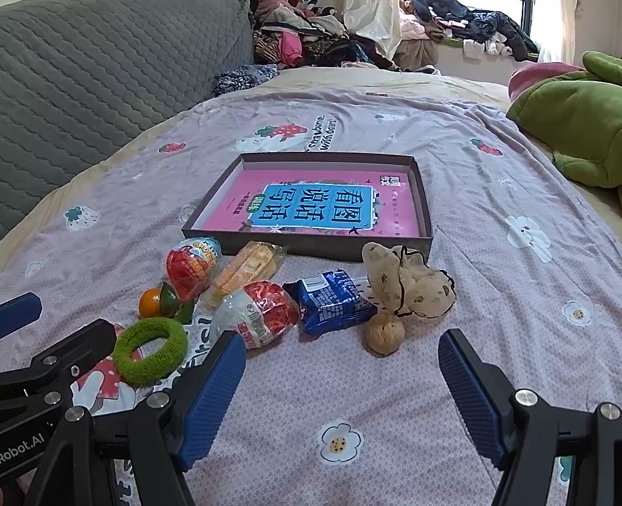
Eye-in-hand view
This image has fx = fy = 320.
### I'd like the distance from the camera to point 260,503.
About 15.8 cm from the camera.

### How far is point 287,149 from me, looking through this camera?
Looks like 60.7 cm.

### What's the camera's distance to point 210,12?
115.4 cm from the camera.

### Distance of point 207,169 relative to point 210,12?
That's roughly 120.5 cm.

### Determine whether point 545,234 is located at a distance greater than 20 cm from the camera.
Yes

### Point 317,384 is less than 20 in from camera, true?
Yes

